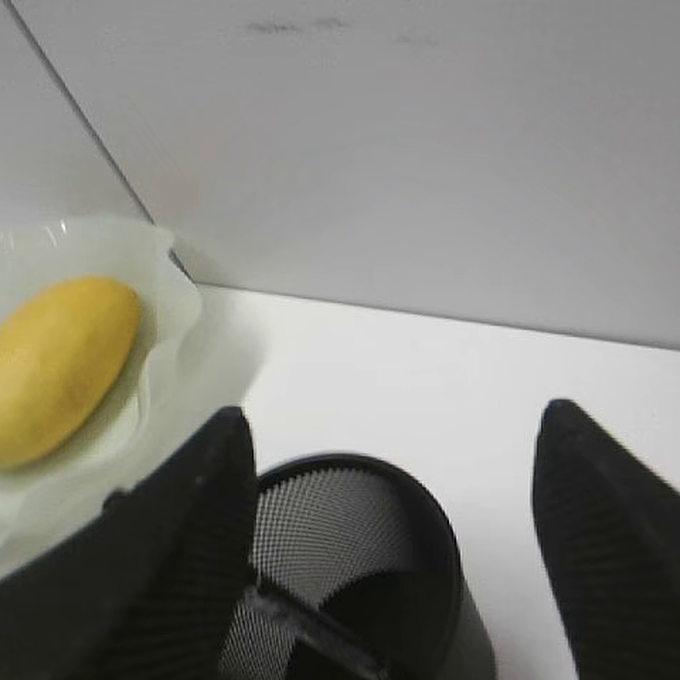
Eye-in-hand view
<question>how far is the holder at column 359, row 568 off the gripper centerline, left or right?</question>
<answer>It comes to 12 mm to the left.</answer>
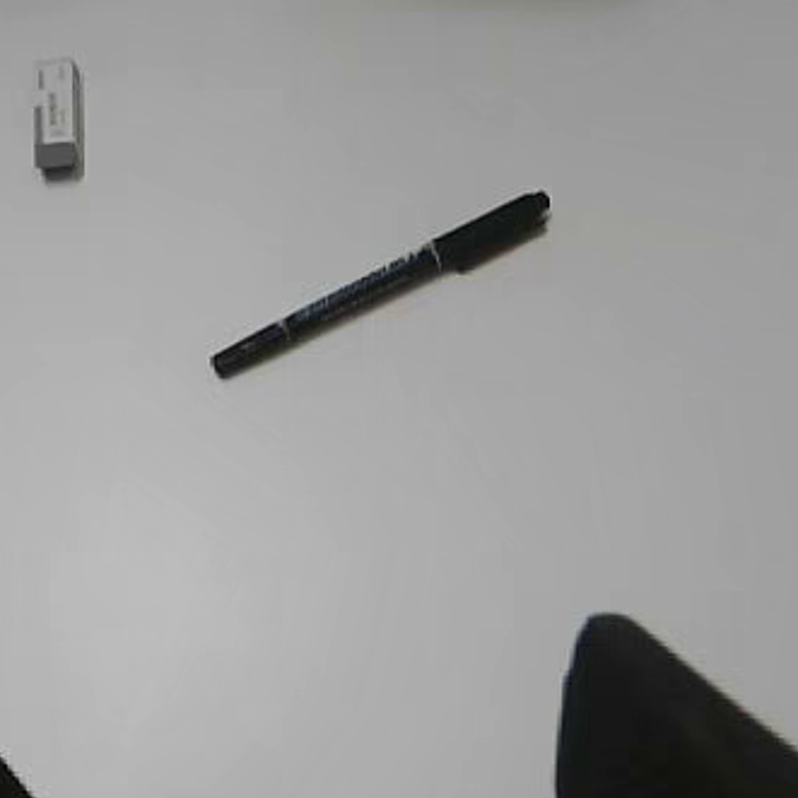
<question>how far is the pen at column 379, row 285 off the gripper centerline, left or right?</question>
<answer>It comes to 43 mm to the right.</answer>
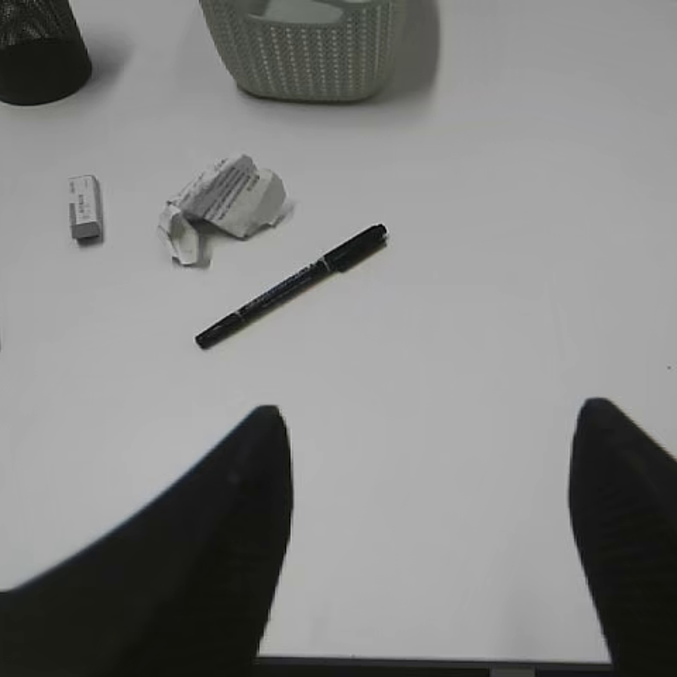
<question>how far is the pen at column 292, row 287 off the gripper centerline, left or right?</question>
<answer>It comes to 82 mm to the left.</answer>
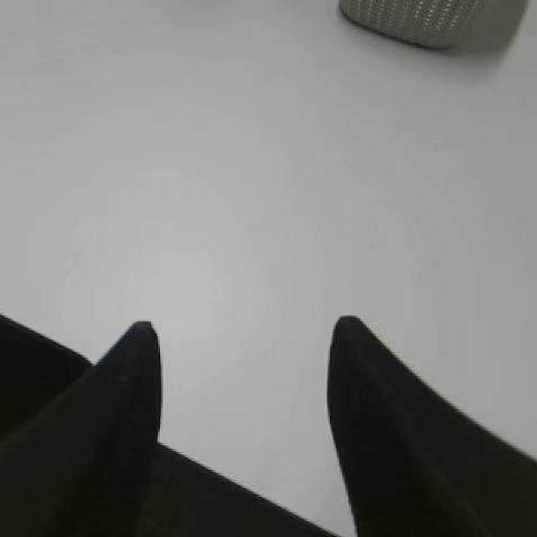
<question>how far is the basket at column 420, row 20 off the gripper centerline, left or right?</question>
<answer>It comes to 152 mm to the right.</answer>
